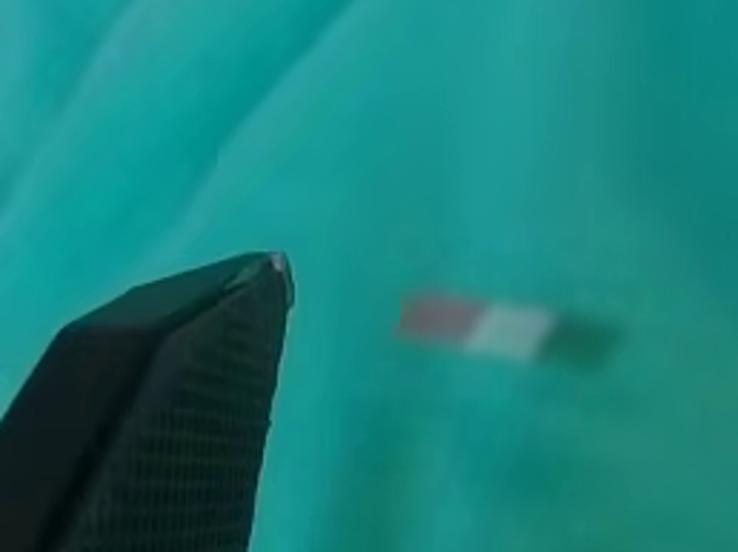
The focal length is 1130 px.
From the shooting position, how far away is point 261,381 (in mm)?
101

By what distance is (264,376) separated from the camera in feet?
0.33

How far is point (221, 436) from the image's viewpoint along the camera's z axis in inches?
3.56

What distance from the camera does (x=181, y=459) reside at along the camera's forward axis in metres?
0.08

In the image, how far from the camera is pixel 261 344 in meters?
0.10

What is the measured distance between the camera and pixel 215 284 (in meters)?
0.09
